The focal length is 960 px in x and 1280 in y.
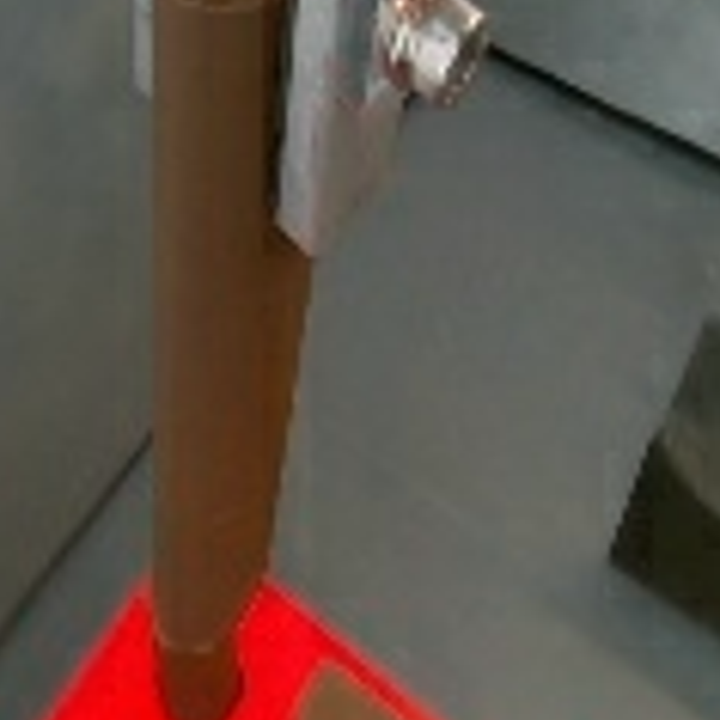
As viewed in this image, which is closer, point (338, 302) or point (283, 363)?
point (283, 363)

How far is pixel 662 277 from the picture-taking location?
571mm

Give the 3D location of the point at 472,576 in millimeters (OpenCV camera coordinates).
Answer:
(52, 76, 470)

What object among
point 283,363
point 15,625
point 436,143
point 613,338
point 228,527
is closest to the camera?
point 283,363

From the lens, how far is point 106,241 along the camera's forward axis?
18.60 inches

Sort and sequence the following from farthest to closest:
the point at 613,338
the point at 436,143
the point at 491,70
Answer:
the point at 491,70 > the point at 436,143 > the point at 613,338

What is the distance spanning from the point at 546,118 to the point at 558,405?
0.174 m

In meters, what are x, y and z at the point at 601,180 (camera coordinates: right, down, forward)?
(0.143, -0.082, 0.608)

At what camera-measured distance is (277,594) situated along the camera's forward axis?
0.401 meters

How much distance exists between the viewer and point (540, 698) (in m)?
0.444

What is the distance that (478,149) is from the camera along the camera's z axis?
2.021 ft

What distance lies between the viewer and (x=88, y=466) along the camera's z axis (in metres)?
0.461

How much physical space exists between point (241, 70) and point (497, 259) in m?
0.454

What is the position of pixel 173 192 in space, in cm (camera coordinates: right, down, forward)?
(-2.8, -1.9, 14.3)

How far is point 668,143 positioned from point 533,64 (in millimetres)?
90

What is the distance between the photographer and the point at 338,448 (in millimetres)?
500

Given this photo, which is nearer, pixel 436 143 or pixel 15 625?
pixel 15 625

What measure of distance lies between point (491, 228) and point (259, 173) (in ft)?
1.485

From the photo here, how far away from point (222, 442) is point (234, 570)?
43 mm

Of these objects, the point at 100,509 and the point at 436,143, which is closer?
the point at 100,509

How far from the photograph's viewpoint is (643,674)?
0.454 m

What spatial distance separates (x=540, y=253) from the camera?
0.575 metres

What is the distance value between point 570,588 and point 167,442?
32.0 centimetres
